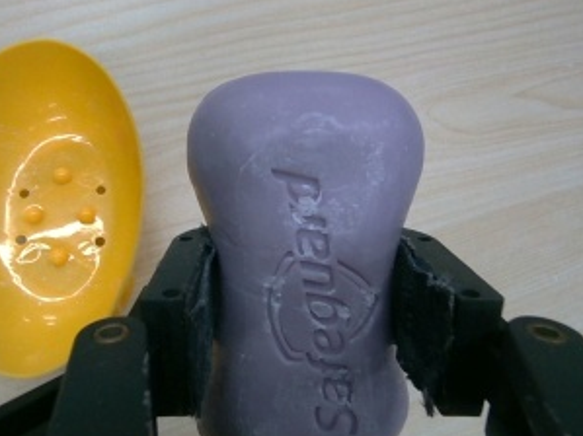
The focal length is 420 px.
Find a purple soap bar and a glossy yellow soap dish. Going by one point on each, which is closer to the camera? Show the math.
Purple soap bar: pixel (305, 137), depth ≈ 7.7 cm
Glossy yellow soap dish: pixel (30, 185), depth ≈ 17.8 cm
Depths: 7.7 < 17.8
Closer to the camera: purple soap bar
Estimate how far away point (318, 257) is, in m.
0.079
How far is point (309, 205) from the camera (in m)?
0.078
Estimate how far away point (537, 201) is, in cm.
26.8
